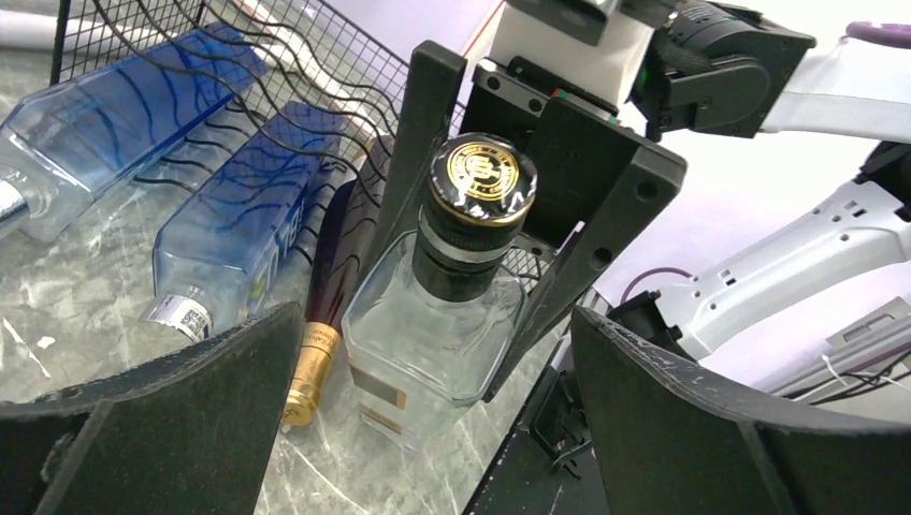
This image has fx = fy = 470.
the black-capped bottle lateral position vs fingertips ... 1.2 cm right.
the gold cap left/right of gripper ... Left.
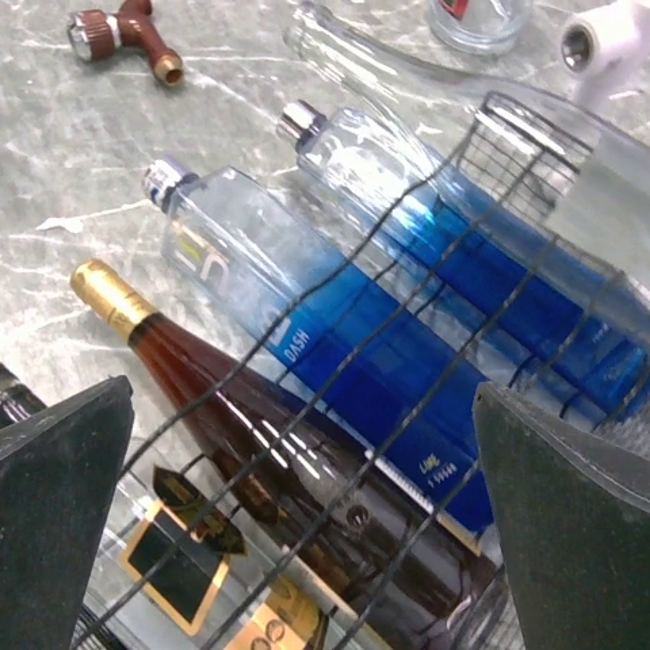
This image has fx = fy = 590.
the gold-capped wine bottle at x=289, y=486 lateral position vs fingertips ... 1.2 cm left.
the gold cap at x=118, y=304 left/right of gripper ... Left.
